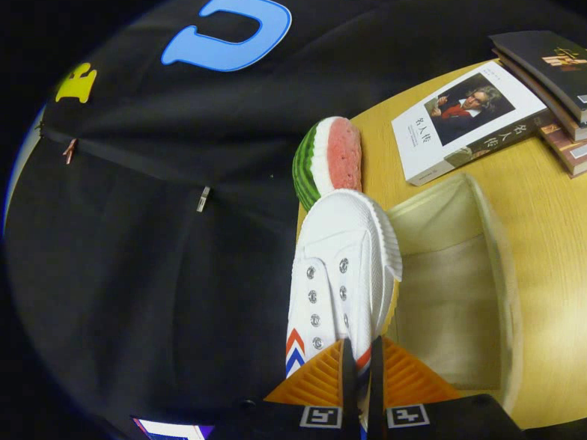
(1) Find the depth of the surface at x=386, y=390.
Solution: 7.1 cm
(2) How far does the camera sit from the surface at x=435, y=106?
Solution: 35.1 cm
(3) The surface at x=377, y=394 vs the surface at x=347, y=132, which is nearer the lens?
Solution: the surface at x=377, y=394
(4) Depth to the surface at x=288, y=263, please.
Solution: 105.7 cm
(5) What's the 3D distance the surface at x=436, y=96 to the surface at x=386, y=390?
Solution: 50.7 cm
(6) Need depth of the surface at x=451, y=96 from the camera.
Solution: 31.9 cm
